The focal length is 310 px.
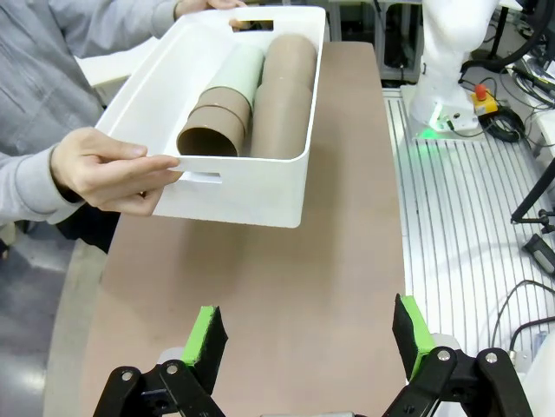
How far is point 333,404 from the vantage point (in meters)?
0.424

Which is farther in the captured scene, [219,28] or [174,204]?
[219,28]

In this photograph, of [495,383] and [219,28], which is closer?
[495,383]

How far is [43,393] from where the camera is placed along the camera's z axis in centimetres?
127.1

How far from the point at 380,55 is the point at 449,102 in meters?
1.277

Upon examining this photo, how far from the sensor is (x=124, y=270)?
1.958 ft

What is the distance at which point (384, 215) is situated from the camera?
1.888ft

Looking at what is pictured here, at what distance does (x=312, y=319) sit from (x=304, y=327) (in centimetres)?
1.9

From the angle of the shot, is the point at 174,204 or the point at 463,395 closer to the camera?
the point at 463,395

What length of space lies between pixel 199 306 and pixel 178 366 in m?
0.474

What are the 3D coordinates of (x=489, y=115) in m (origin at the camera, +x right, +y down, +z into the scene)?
(0.682, -0.319, 0.823)

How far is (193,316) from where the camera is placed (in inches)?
20.82

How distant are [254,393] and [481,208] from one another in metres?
0.687

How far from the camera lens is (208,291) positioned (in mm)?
550

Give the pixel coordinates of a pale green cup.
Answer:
(240, 73)

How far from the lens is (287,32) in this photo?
49.6 cm

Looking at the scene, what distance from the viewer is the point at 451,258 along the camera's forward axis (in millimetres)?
650

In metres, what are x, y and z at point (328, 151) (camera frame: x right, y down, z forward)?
(0.108, -0.137, 0.672)
